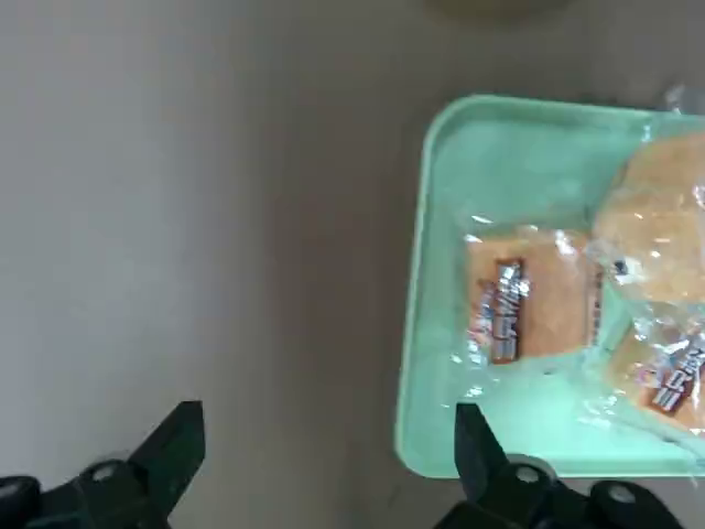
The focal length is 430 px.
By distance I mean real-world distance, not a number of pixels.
Now find how far the spot at [689, 123] is from the spot at [18, 40].
Answer:
41.1cm
How far is it from the spot at [57, 122] over to the spot at [147, 254]?
Answer:
9.0cm
Depth of the spot at [49, 49] from the viewer?
Answer:
24.1cm
